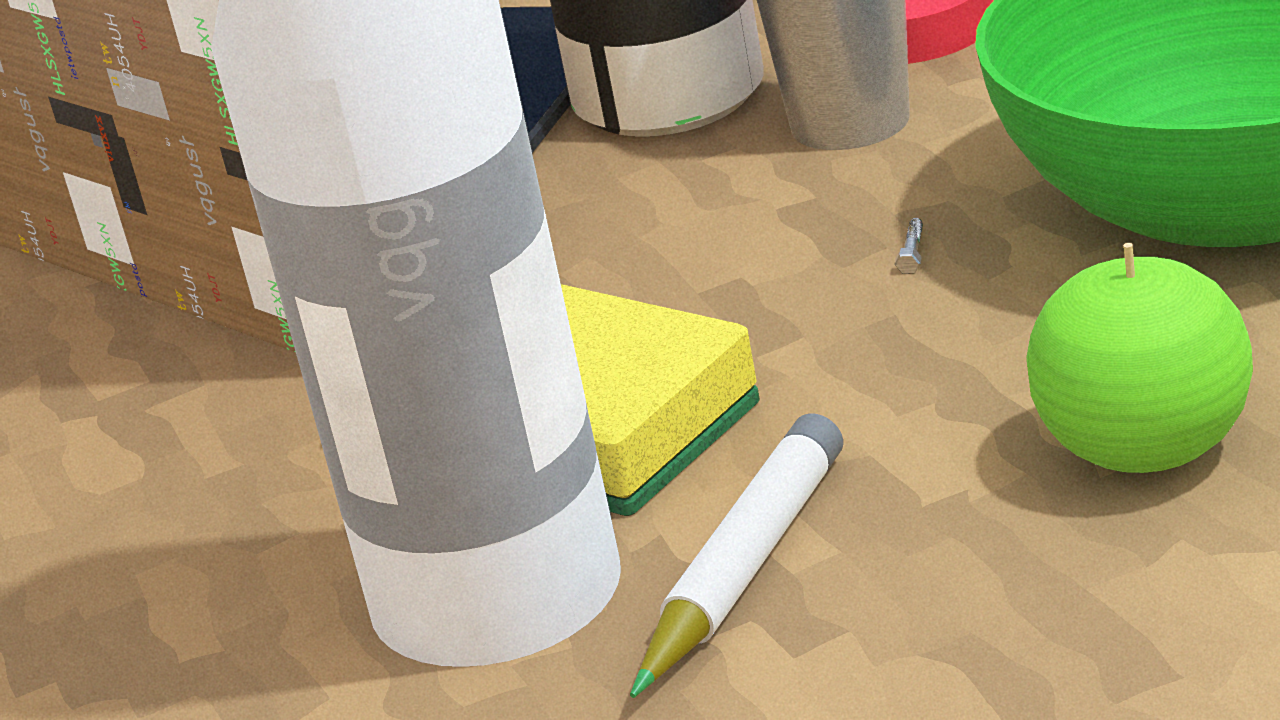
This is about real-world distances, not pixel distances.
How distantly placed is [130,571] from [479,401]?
0.569ft

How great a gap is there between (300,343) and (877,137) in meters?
0.336

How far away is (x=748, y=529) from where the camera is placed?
75.8 cm

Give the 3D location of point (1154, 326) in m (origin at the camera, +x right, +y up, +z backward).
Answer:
(0.145, 0.009, -0.741)

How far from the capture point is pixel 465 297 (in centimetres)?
69.4

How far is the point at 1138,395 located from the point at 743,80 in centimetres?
32.5

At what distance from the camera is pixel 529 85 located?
1.070 m

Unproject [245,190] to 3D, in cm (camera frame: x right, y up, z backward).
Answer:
(-13.4, 5.8, -89.7)

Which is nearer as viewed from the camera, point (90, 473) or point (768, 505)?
point (768, 505)

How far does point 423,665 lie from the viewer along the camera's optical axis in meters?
0.756

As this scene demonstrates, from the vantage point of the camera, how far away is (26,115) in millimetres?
977

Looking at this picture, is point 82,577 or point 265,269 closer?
point 82,577

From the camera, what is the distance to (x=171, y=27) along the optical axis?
87.8cm

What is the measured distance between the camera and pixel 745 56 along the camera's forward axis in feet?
3.360

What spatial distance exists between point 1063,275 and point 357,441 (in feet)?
0.909

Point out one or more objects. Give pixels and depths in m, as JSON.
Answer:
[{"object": "marker", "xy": [740, 544], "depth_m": 0.753}]

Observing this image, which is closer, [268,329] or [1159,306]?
[1159,306]

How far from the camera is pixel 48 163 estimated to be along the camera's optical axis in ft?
3.227
